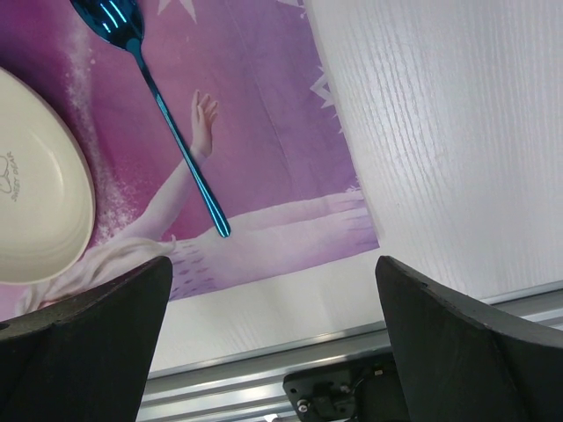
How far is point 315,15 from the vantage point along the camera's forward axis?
224mm

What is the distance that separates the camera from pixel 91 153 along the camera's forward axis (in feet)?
0.901

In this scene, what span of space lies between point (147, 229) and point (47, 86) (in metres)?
0.132

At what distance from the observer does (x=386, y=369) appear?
324 mm

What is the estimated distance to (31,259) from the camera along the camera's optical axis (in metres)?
0.320

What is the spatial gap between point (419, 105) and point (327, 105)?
65 millimetres

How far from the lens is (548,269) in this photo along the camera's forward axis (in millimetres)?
289

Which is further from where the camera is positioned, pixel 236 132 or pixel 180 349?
pixel 180 349

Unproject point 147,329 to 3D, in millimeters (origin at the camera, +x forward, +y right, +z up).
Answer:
(121, -47, -41)

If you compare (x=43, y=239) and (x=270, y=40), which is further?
(x=43, y=239)

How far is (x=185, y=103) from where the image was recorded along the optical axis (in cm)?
25.3

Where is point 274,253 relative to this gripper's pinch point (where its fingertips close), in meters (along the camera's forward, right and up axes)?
(0.151, -0.003, -0.014)

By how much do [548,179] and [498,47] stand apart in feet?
0.353

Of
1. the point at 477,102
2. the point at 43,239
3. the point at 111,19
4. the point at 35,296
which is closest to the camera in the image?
the point at 111,19

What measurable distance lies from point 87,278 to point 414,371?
31.7 centimetres

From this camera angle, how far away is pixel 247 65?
238 millimetres

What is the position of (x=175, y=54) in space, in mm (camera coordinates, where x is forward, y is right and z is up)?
(239, -74, 112)

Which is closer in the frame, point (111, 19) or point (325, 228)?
point (111, 19)

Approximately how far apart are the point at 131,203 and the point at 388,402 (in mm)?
278

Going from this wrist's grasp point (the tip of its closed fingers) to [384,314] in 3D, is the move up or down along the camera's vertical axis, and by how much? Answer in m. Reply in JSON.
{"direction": "down", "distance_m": 0.020}

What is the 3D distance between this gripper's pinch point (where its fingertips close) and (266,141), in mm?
133

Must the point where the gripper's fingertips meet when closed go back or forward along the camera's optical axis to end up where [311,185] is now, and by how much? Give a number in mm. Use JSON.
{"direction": "forward", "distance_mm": 121}

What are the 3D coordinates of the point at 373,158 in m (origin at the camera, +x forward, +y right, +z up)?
(0.261, 0.070, 0.042)

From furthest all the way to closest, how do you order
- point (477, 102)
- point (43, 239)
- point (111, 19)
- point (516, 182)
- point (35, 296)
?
point (35, 296)
point (43, 239)
point (516, 182)
point (477, 102)
point (111, 19)

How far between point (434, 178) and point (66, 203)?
0.999ft

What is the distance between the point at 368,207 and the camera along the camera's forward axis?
0.278 meters

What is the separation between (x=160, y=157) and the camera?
273 mm
